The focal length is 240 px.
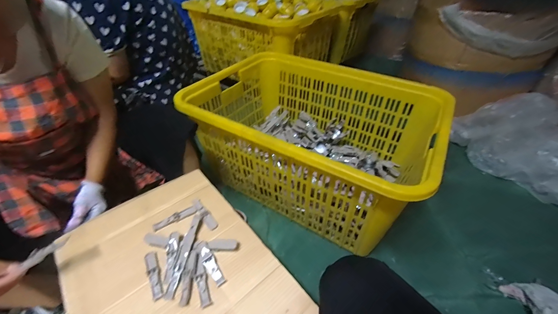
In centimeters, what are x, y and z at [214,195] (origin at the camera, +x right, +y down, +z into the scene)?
(-16.7, 9.9, 62.0)

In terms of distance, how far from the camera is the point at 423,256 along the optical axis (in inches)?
30.14

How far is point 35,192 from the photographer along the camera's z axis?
627 mm

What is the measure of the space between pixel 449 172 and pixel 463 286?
0.557m

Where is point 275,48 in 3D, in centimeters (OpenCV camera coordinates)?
(-1.8, -55.1, 122.4)

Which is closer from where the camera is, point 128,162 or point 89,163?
point 89,163

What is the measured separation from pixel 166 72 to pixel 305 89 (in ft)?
2.025

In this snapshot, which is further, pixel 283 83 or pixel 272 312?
pixel 283 83

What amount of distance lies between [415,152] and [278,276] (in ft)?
2.743

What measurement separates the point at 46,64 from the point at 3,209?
1.153ft

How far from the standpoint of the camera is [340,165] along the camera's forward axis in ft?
1.816

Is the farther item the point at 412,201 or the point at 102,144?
the point at 102,144

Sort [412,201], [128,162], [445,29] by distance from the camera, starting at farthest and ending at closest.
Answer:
[445,29]
[128,162]
[412,201]

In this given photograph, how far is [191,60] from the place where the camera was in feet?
3.778

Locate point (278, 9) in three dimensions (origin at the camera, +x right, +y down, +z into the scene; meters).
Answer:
(-0.004, -0.758, 1.239)

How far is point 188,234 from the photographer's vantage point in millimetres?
516

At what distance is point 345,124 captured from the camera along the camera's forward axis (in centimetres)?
110.3

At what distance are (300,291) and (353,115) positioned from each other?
2.667ft

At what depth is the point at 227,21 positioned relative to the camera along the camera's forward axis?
1258 mm

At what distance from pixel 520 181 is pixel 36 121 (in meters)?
1.617

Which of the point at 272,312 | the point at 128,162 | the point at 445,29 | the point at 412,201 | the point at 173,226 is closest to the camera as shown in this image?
the point at 272,312

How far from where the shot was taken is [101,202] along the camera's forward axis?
61.2cm

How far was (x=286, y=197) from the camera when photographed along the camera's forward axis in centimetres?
80.5
